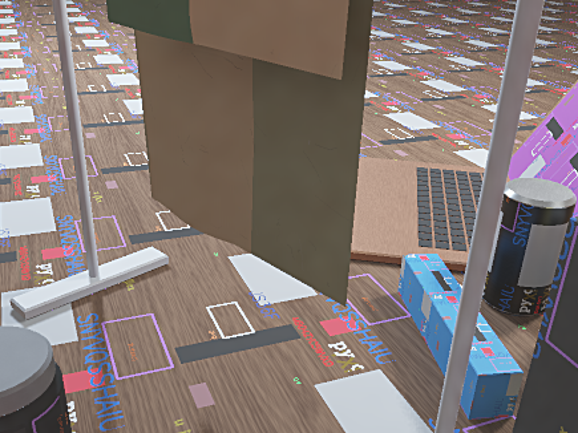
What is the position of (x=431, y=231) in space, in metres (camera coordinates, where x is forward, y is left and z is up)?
(0.748, -0.168, -0.018)

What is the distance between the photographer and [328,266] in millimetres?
402

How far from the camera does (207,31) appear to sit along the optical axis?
0.391 m

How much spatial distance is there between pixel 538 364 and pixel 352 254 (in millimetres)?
356

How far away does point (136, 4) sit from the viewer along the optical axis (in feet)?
1.426

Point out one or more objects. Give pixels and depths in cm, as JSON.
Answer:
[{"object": "can", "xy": [528, 245], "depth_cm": 57.6}, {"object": "laptop", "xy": [562, 149], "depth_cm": 79.6}, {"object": "box", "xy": [436, 327], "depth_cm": 53.9}]

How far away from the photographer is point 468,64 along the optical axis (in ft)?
5.716

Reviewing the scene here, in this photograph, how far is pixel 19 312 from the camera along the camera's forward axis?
58.2 centimetres

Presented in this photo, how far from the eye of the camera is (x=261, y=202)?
0.436 metres

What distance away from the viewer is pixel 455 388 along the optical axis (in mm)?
340

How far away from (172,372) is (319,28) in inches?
12.36

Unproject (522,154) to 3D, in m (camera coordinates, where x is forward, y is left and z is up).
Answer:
(0.907, -0.333, 0.087)

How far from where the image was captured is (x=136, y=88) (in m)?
1.377
